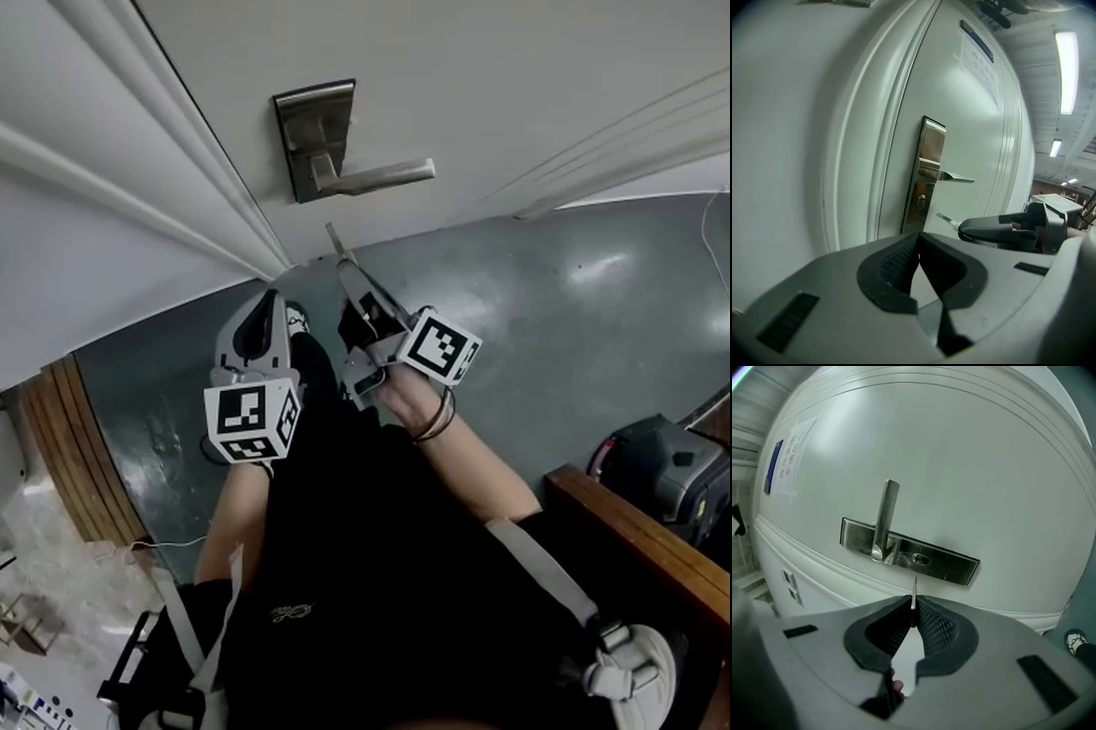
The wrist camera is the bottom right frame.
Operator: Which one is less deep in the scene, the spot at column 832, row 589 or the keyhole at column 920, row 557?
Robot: The keyhole at column 920, row 557.
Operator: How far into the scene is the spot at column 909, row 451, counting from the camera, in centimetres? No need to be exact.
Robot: 17 centimetres.
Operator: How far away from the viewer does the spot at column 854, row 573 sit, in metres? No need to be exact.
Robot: 0.26 metres.
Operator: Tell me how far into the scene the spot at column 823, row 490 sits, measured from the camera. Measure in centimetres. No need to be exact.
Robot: 21 centimetres.
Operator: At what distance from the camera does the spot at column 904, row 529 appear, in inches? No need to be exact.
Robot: 8 inches.
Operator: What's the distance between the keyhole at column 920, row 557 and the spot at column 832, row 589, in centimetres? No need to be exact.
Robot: 27 centimetres.
